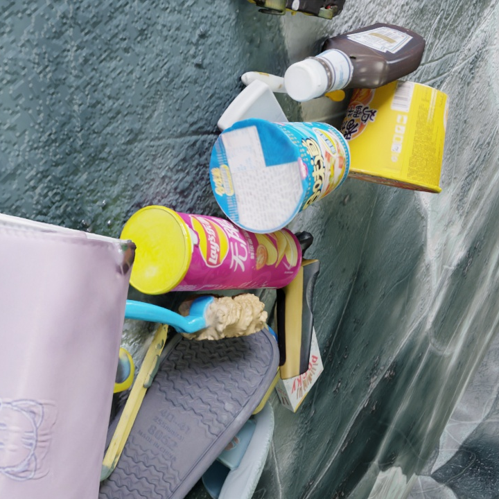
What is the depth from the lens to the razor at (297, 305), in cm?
71.9
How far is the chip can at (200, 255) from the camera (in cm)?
59.2
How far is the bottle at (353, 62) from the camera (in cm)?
64.7
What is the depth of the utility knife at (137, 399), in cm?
58.4
